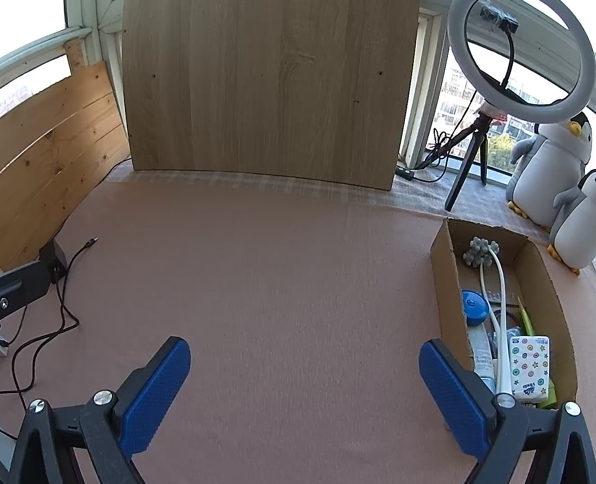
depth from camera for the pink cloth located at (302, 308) Estimated at 309mm.
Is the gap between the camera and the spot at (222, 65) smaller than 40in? yep
